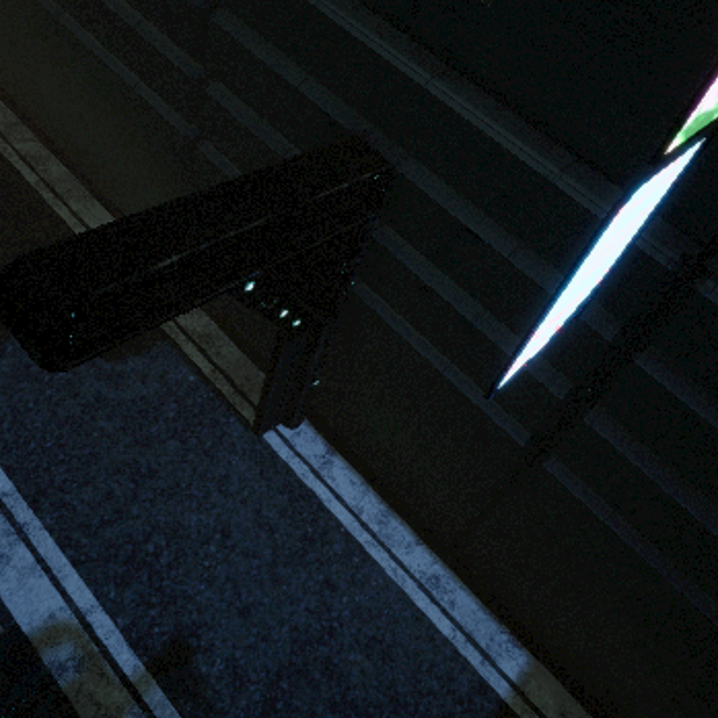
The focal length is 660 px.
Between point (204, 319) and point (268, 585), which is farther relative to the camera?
point (204, 319)

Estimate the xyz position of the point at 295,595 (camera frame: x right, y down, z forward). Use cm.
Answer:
(-74, 288, 882)

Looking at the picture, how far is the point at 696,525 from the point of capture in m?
6.06

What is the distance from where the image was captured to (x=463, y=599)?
30.5 feet

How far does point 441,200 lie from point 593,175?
59.7 inches

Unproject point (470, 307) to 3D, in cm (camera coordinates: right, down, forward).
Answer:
(119, -57, 680)

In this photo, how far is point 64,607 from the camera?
8184 mm

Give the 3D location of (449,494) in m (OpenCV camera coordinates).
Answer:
(1.24, 1.72, 8.94)

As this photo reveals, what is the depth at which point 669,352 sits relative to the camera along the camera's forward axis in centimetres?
535

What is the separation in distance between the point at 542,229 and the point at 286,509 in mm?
5571

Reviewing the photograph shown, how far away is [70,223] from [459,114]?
8238mm

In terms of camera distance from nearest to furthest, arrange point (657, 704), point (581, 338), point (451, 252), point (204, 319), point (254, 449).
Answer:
point (581, 338)
point (451, 252)
point (657, 704)
point (254, 449)
point (204, 319)

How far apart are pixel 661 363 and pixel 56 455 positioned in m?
7.51

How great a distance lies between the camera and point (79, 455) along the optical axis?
9.21m

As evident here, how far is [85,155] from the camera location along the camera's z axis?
38.6ft

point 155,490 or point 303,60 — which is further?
point 155,490

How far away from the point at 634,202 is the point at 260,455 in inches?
284

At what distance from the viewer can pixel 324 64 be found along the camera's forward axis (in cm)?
645

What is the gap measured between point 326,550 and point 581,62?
6.88 m

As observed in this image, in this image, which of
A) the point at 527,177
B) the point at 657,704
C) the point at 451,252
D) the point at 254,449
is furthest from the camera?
the point at 254,449

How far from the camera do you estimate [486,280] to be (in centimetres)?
636

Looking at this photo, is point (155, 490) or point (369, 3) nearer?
point (369, 3)

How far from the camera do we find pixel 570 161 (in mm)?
5418
